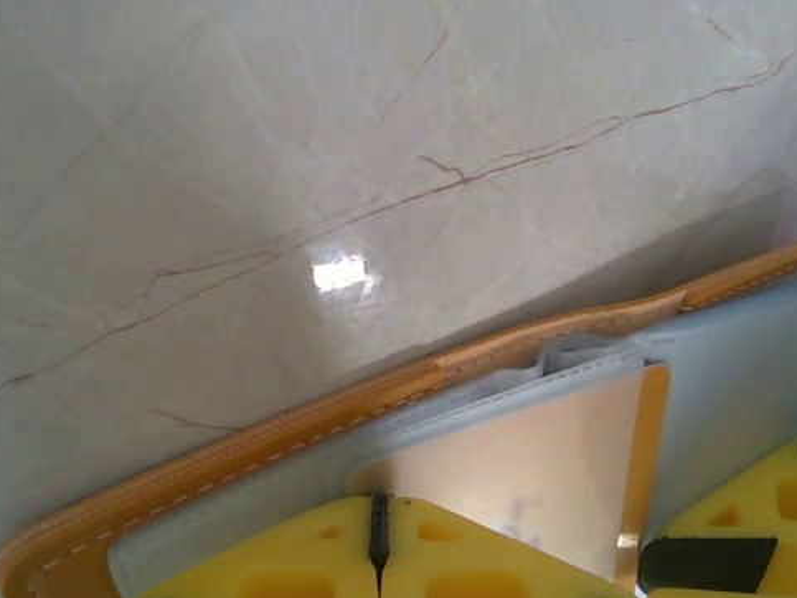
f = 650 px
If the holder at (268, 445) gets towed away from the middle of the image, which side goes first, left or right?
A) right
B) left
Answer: B
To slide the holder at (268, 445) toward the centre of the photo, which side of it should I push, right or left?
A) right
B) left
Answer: B
